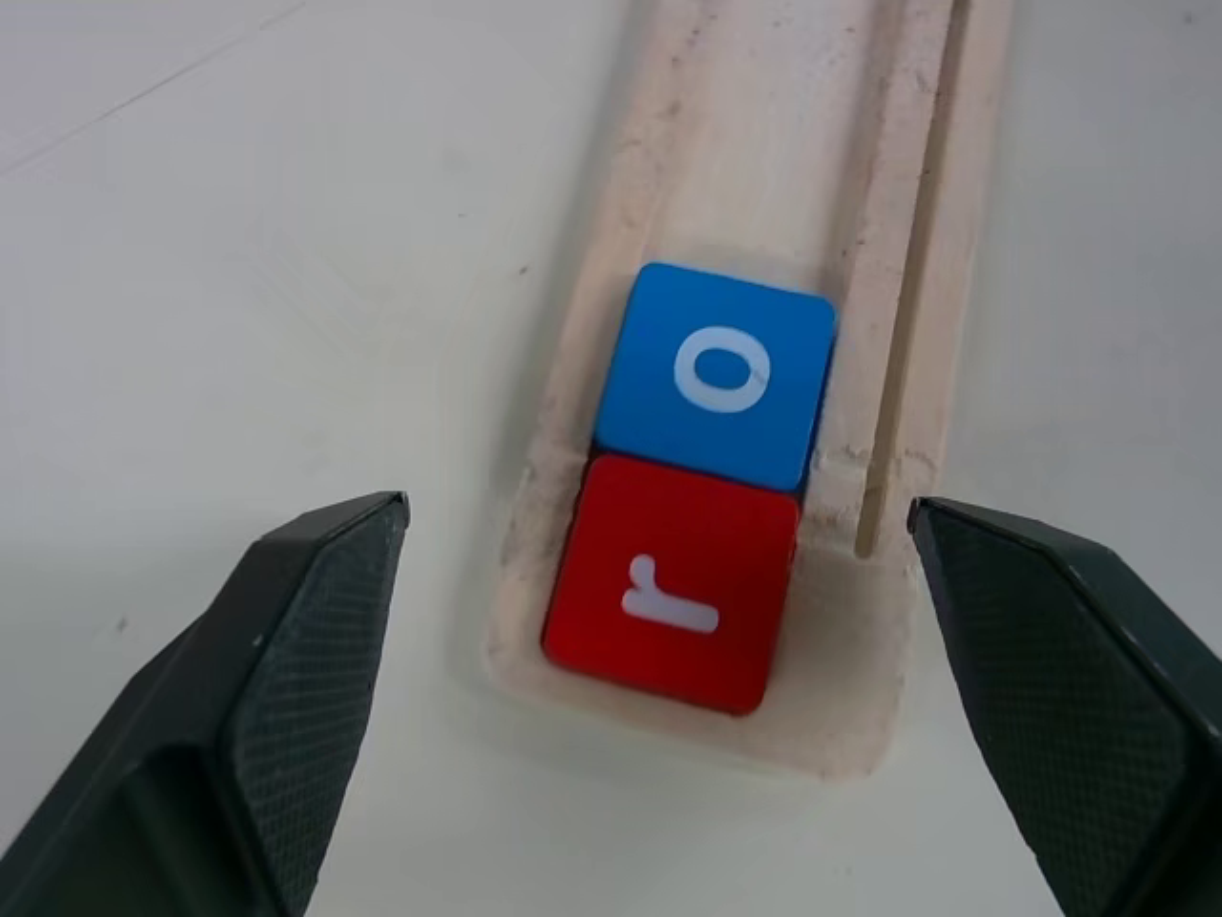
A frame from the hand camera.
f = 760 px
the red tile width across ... 3.2 cm
